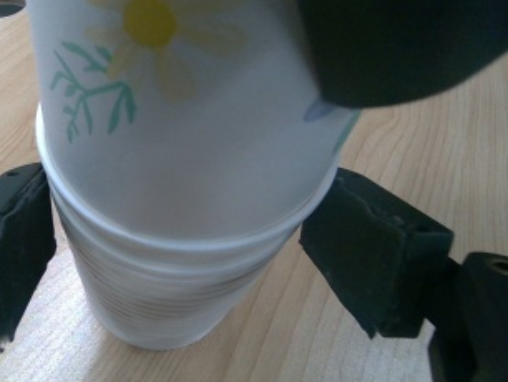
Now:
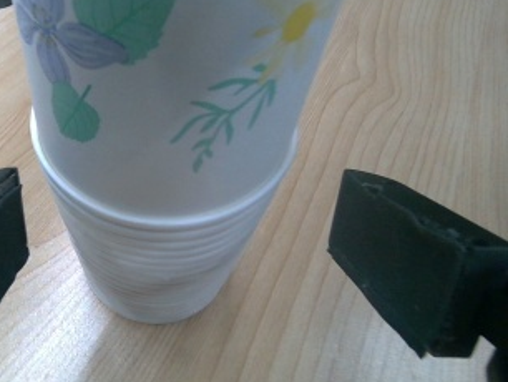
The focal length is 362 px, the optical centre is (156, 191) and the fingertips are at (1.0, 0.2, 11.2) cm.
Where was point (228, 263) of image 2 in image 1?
[232, 293]
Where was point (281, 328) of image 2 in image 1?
[282, 353]
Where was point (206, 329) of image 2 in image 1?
[207, 354]
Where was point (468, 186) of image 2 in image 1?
[465, 212]
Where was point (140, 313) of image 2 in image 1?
[141, 337]
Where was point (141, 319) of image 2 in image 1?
[142, 344]
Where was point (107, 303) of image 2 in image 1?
[107, 326]
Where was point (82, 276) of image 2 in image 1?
[83, 297]
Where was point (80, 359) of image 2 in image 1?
out of view
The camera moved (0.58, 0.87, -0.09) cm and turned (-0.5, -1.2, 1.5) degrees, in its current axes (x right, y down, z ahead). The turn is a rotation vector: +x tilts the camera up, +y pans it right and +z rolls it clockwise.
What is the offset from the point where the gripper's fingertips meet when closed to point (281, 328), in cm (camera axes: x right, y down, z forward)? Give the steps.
Match in image 1: (282, 353)
Lens distortion: small
Without the rotation = (282, 353) rotated by (0.5, 1.2, -1.5) degrees = (294, 347)
Parallax in y = 347 - 328 = 19 px
Pixels from centre = 347 - 191 = 156 px
Depth = (focal length * move down - pixels from centre * move ahead) / parallax = (362 * 0.87 - 156 * (-0.09)) / 19 = (314.94 - (-14.04)) / 19 = 328.98 / 19 = 17.3 cm
Right of the camera = (x - centre x) * depth / focal length = (281 - 156) * 17.3 / 362 = 6.0 cm
Down from the camera = (y - centre y) * depth / focal length = (328 - 191) * 17.3 / 362 = 6.5 cm
Offset = (right, down, depth) - fingertips = (6.0, 6.5, 17.3) - (1.0, 0.2, 11.2) = (5.0, 6.3, 6.1) cm
If I closed now, would that point be between the fingertips? no
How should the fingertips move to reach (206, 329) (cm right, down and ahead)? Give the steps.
Match in image 1: (207, 354)
Lens distortion: small
Without the rotation = (207, 354) rotated by (0.5, 1.2, -1.5) degrees = (219, 349)
Parallax in y = 349 - 329 = 20 px
Pixels from centre = 349 - 191 = 158 px
Depth = (focal length * move down - pixels from centre * move ahead) / parallax = (362 * 0.87 - 158 * (-0.09)) / 20 = (314.94 - (-14.22)) / 20 = 329.16 / 20 = 16.5 cm
Right of the camera = (x - centre x) * depth / focal length = (206 - 156) * 16.5 / 362 = 2.3 cm
Down from the camera = (y - centre y) * depth / focal length = (329 - 191) * 16.5 / 362 = 6.3 cm
Offset = (right, down, depth) - fingertips = (2.3, 6.3, 16.5) - (1.0, 0.2, 11.2) = (1.3, 6.1, 5.3) cm
If I closed now, would that point be between the fingertips? no
